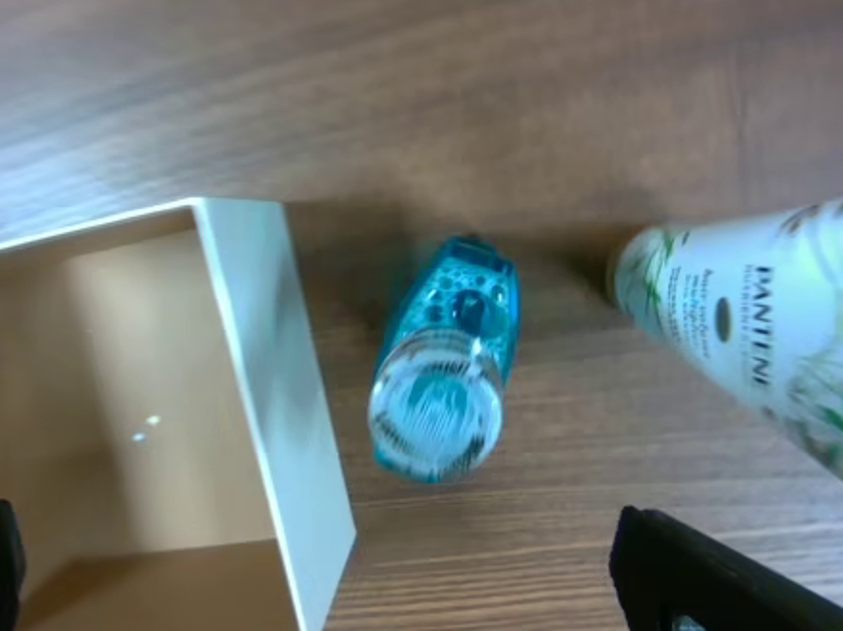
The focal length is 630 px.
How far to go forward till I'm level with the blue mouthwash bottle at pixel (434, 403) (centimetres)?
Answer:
2.0 centimetres
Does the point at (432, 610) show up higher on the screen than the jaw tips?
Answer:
no
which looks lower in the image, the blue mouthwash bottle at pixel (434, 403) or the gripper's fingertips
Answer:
the gripper's fingertips
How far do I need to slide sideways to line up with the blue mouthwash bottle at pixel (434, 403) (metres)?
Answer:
0.018 metres right
